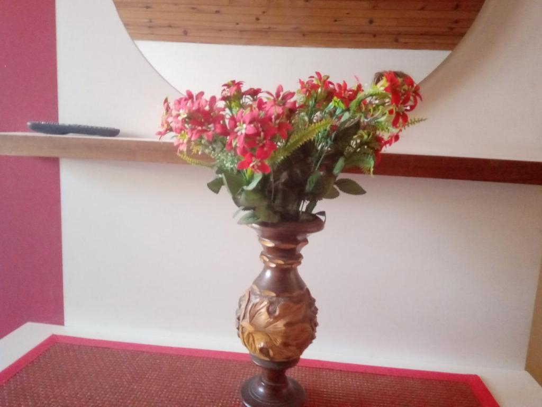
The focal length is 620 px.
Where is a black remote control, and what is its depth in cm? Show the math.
Pixel: (72, 129)
Edges: (26, 125), (118, 132)
Apparent size = √((118 - 26)² + (132 - 125)²) = 92 px
Physical size ≈ 17.8 cm
Depth = focal length · physical size / apparent size = 620 · 17.8 / 92 = 120.0 cm
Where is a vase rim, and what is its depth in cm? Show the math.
Pixel: (292, 226)
Edges: (248, 225), (323, 225)
Apparent size = 323 - 248 = 75 px
Physical size ≈ 11.5 cm
Depth = focal length · physical size / apparent size = 620 · 11.5 / 75 = 95.1 cm
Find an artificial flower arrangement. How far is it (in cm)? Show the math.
Pixel: (291, 138)
Edges: (180, 156), (421, 118)
Apparent size = √((421 - 180)² + (156 - 118)²) = 244 px
Physical size ≈ 36.4 cm
Depth = focal length · physical size / apparent size = 620 · 36.4 / 244 = 92.5 cm
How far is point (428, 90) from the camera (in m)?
1.187
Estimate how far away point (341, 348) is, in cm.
129.6
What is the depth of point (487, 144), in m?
1.196
